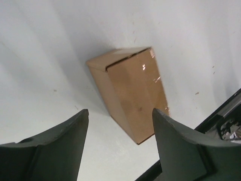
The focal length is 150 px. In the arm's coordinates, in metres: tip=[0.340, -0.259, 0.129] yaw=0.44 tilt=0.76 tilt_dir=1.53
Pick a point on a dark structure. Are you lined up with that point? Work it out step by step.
Dark structure: pixel (226, 117)
Spot straight below the gripper: (93, 88)
Error right in the image: about 0.398 m
Error up in the image: about -0.125 m
Image right, in the arm's axes = (cos(yaw), sin(yaw)) = (cos(0.44), sin(0.44)) = (0.905, 0.426)
Image up, in the arm's axes = (-sin(yaw), cos(yaw)) = (-0.426, 0.905)
Move = error right * image right + error up * image up = 0.398 * (0.905, 0.426) + (-0.125) * (-0.426, 0.905) = (0.413, 0.056) m
New position = tip + move = (0.340, -0.259) + (0.413, 0.056) = (0.753, -0.203) m
Length of the move = sqrt(0.413^2 + 0.056^2) = 0.417 m
Lined up (within 0.02 m)? 0.417 >= 0.02, so no
